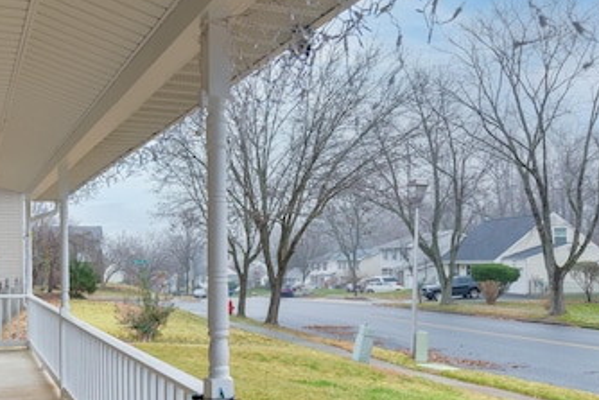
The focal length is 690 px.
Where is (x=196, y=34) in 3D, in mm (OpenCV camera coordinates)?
(-403, -639, 2687)

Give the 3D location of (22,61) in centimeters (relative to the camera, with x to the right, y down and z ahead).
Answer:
(-149, -74, 365)

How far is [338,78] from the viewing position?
1100 centimetres

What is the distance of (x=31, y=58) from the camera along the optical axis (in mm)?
3576

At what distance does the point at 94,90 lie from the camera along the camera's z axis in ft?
13.4

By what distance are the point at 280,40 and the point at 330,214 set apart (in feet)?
30.7

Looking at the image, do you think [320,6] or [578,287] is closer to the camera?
[320,6]

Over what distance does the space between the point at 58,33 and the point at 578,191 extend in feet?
11.3

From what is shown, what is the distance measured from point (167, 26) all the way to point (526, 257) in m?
6.96

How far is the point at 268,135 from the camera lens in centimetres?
1230

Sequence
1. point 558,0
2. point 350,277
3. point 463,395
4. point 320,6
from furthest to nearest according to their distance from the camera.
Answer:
point 350,277
point 463,395
point 320,6
point 558,0

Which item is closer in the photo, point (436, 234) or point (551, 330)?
point (551, 330)

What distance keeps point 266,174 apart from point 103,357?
843 cm

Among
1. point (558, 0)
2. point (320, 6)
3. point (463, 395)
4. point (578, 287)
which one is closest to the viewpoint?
point (558, 0)

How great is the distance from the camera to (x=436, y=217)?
1015 cm

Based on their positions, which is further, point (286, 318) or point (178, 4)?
point (286, 318)

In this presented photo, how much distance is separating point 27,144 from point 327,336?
26.2ft

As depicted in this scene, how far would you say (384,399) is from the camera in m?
6.97

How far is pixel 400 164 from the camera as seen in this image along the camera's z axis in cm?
969

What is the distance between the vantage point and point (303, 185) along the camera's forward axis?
12433 millimetres

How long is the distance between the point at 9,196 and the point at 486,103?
30.7 feet

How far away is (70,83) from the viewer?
13.1ft

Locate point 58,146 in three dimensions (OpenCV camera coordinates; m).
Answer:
(-2.18, -0.49, 6.13)
